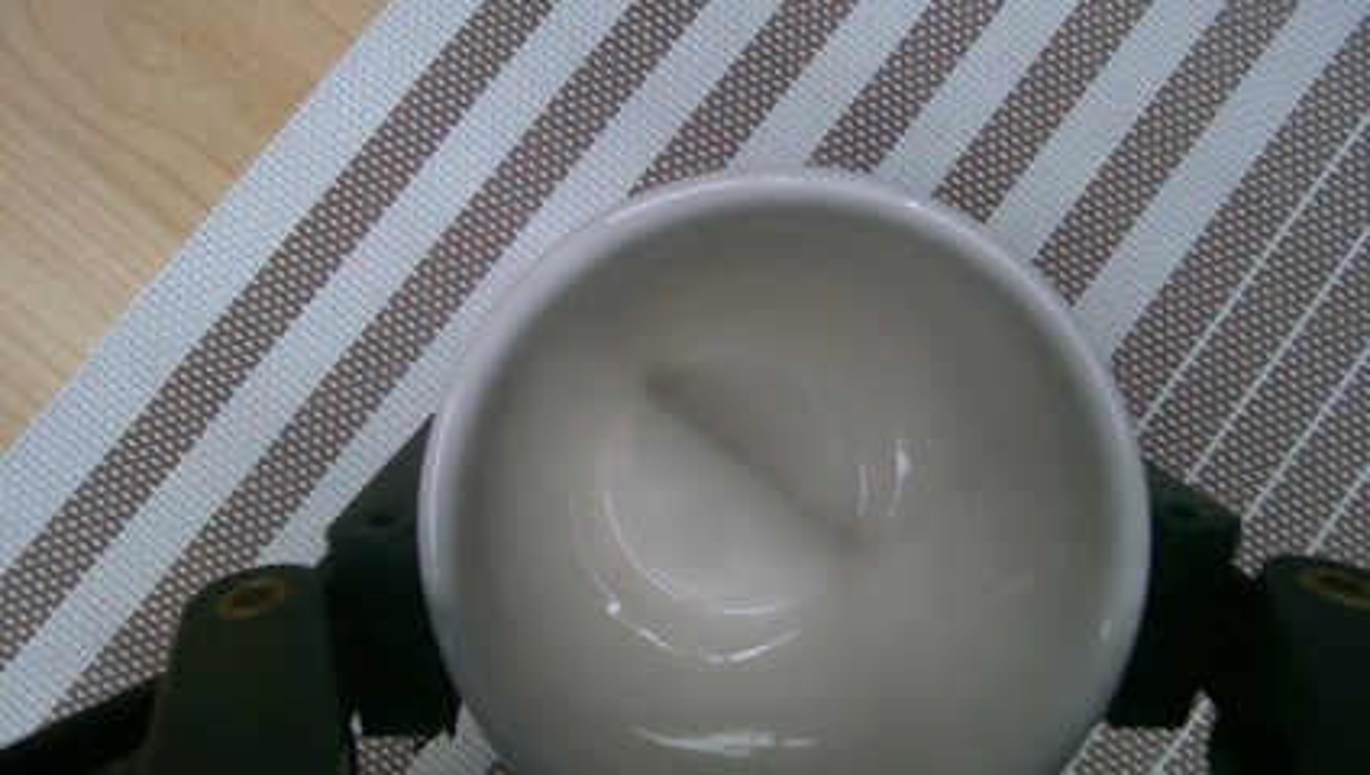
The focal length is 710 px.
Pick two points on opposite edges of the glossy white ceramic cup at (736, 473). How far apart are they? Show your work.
Real size: about 6.9 cm
Endpoints: (424, 473), (1138, 473)
Apparent size = 1138 - 424 = 714 px
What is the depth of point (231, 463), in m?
0.129
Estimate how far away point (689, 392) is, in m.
0.099
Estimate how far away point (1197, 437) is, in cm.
13.1
